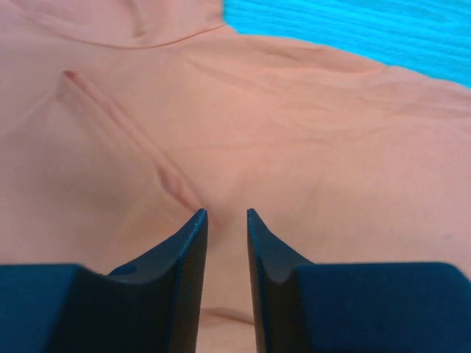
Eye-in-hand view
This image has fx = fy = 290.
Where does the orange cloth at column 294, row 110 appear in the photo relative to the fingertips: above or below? above
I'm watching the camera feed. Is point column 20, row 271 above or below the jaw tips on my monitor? below
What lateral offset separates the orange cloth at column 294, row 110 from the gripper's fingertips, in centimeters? 4.9 to the right
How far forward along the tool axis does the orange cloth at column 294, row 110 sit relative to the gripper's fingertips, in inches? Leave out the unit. 3.6
